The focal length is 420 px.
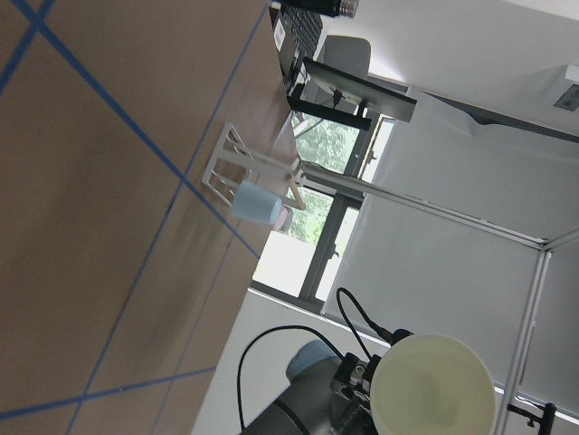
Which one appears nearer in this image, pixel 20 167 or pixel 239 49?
pixel 20 167

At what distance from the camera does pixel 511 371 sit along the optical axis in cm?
152.5

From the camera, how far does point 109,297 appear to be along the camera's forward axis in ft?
1.92

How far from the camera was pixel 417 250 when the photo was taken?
173.7 cm

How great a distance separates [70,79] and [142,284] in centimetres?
33.3

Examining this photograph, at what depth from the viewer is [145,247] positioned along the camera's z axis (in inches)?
25.02

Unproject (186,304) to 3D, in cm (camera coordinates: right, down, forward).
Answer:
(-20.1, 16.4, 82.0)

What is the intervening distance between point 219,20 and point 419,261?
134.4 centimetres

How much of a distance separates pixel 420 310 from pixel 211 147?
4.152ft

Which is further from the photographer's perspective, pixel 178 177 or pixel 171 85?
pixel 178 177

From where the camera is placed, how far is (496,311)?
64.66 inches

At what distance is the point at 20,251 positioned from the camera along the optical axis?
428 mm

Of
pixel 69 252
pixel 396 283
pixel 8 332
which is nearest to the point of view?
pixel 8 332

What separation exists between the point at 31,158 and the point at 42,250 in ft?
0.34

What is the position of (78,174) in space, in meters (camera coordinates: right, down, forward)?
(-0.237, -0.051, 0.472)

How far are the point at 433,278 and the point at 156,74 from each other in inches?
57.16

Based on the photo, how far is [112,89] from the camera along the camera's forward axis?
0.48 m

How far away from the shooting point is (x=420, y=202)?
5.516ft

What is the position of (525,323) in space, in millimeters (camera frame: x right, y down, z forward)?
(866, 380, 1547)

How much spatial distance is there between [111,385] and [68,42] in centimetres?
49.6

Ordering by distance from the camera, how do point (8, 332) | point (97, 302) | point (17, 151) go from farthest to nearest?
point (97, 302) > point (8, 332) > point (17, 151)

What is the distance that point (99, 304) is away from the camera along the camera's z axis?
0.57 meters

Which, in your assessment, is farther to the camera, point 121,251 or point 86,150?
point 121,251
